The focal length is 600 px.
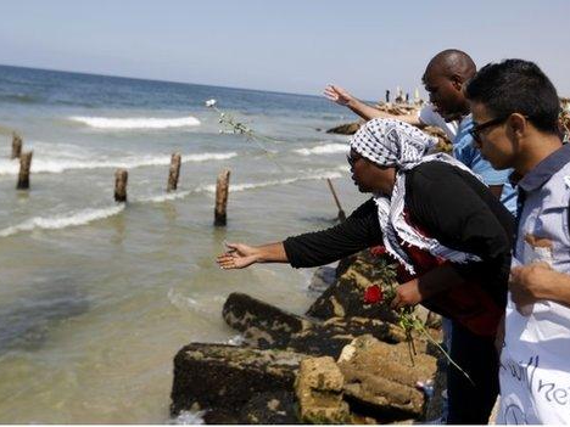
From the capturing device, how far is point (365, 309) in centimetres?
766

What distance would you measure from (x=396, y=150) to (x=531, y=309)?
1.02m

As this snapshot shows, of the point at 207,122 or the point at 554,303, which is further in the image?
the point at 207,122

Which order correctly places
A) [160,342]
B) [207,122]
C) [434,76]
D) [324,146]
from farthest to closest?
[207,122]
[324,146]
[160,342]
[434,76]

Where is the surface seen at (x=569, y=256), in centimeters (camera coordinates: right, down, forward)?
(84, 13, 177)

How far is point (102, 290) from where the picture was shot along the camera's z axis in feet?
32.1

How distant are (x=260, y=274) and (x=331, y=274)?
134 cm

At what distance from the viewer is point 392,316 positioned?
758cm

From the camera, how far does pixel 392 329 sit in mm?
6569

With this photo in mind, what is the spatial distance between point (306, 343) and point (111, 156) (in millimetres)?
21289

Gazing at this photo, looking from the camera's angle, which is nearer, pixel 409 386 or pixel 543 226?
pixel 543 226

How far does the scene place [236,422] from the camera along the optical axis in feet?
18.0

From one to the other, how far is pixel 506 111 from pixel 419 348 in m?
4.41

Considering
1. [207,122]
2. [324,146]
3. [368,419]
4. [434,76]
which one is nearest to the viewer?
[434,76]

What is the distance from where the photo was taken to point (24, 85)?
7012 cm

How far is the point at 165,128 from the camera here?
1673 inches

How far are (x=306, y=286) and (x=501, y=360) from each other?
847 centimetres

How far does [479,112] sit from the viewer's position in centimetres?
202

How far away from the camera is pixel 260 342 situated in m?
7.64

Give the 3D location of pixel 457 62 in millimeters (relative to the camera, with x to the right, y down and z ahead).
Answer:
(967, -847, 3362)

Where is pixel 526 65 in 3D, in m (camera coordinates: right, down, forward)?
(0.80, -0.49, 1.99)

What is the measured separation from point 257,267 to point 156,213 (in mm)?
5569

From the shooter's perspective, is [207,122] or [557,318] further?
[207,122]
